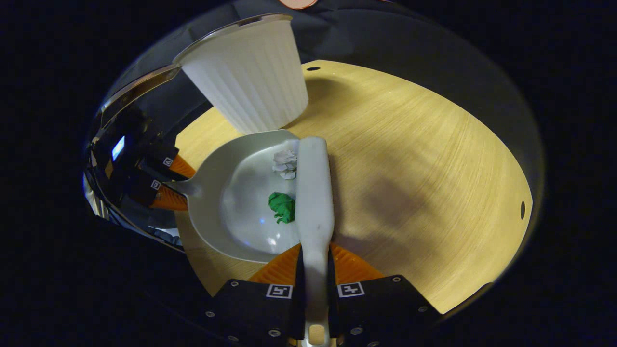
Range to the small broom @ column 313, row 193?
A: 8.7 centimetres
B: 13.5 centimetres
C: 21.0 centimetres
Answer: B: 13.5 centimetres
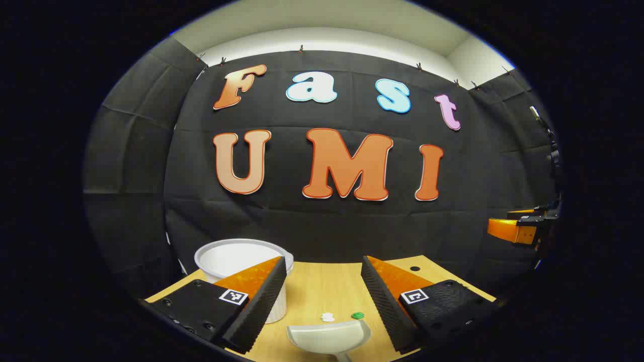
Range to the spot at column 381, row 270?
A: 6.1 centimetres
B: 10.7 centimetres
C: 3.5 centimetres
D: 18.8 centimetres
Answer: B: 10.7 centimetres
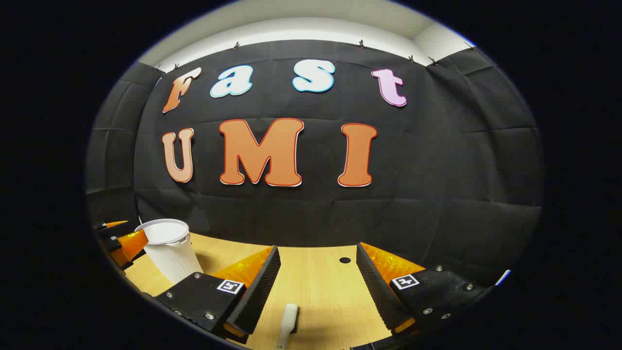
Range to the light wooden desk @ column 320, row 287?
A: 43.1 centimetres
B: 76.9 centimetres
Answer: A: 43.1 centimetres
